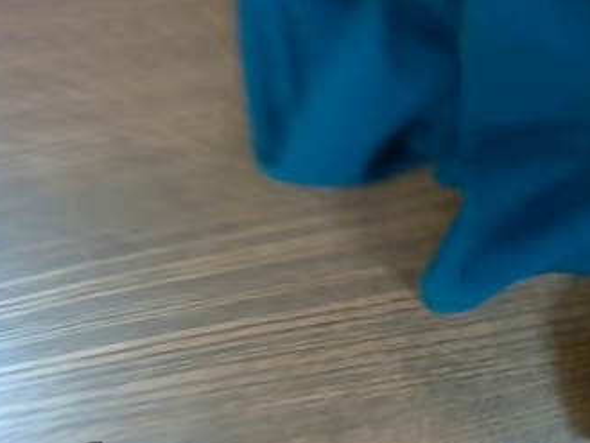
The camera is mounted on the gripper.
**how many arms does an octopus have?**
An octopus has eight arms.

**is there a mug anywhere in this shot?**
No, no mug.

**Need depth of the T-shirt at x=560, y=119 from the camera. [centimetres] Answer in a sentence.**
The camera is 18.2 centimeters from the T-shirt at x=560, y=119.

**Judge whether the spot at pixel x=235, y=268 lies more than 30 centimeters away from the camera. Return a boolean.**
false

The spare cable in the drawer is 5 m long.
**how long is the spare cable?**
The spare cable is 5 m long.

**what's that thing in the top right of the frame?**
A piece of blue fabric

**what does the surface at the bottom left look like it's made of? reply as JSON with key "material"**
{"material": "wood or wood-look laminate"}

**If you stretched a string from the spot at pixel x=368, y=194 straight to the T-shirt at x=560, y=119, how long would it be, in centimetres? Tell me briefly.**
6.5 centimeters

